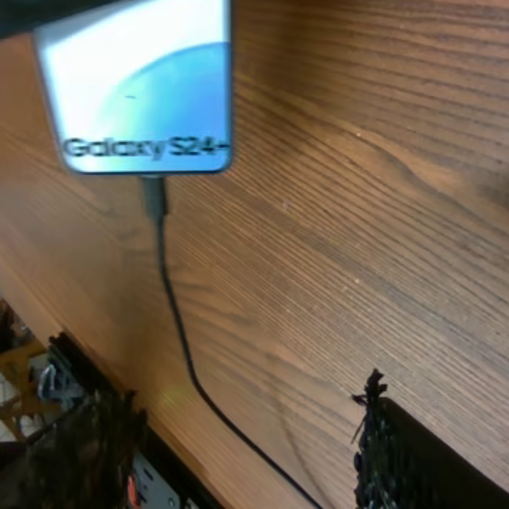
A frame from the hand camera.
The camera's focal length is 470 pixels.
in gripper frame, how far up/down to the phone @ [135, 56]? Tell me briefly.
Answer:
It's 64 mm up in the gripper's frame.
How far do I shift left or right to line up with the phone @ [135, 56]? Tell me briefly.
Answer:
Best guess: 45 mm left.
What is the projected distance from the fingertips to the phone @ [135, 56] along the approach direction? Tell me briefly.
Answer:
About 120 mm, forward only.
